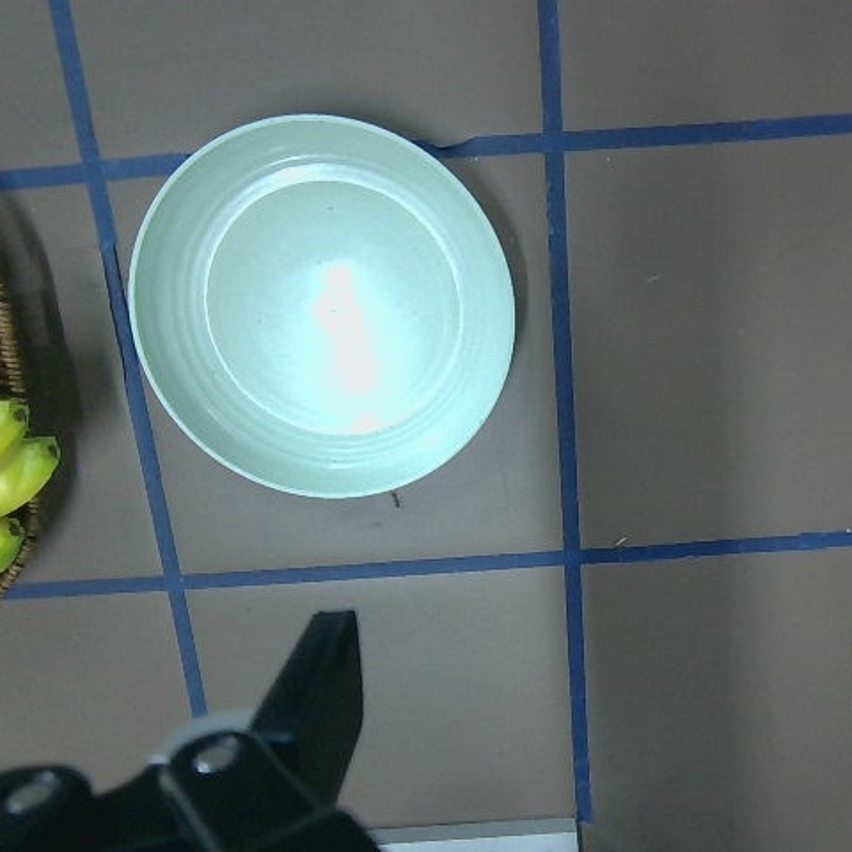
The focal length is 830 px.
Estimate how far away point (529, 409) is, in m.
0.471
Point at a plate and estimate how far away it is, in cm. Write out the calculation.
Location: (323, 297)
Edge pixels: (130, 306), (513, 306)
Size in pixels = 513 - 130 = 383 px
Actual size ≈ 19.6 cm
Depth = focal length * actual size / size in pixels = 830 * 19.6 / 383 = 42.5 cm
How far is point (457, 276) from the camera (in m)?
0.438
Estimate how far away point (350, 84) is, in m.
0.419
